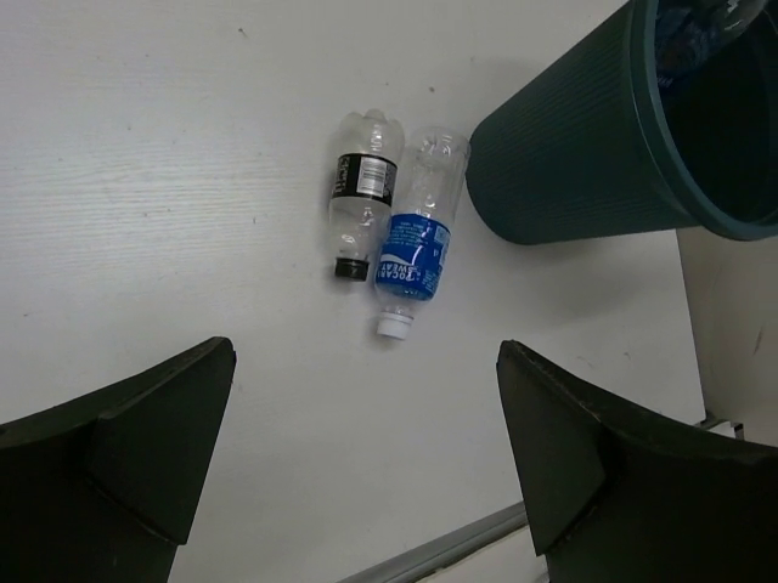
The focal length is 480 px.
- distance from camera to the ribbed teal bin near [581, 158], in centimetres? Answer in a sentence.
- The estimated depth of the ribbed teal bin near [581, 158] from the camera is 37.6cm.
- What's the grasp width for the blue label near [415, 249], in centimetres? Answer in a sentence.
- The span of the blue label near [415, 249] from edge to edge is 5.9cm.
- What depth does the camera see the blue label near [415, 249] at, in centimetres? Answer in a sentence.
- The blue label near [415, 249] appears at a camera distance of 43.5cm.
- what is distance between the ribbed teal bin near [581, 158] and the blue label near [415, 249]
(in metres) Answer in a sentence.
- A straight line from the ribbed teal bin near [581, 158] to the blue label near [415, 249] would be 0.156m long.
